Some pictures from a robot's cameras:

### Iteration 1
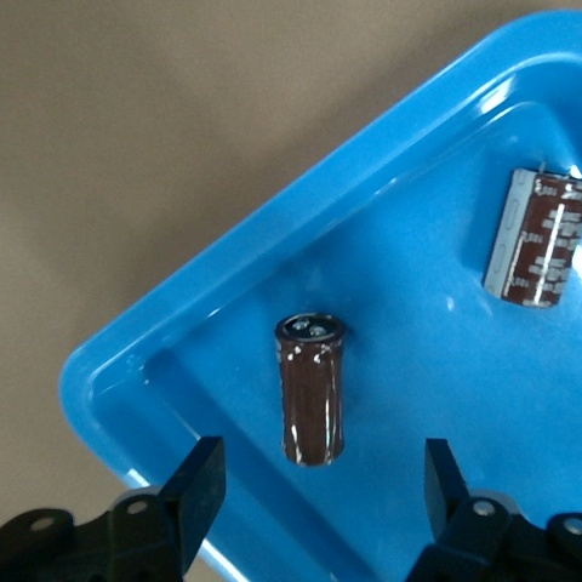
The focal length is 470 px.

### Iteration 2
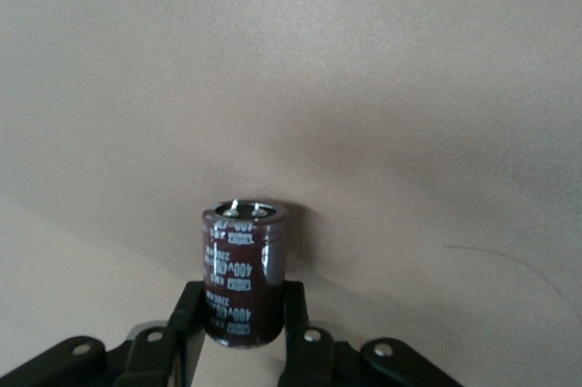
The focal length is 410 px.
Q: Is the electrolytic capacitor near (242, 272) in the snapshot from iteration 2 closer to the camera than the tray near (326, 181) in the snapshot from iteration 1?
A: yes
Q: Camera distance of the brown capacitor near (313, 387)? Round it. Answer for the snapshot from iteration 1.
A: 19 cm
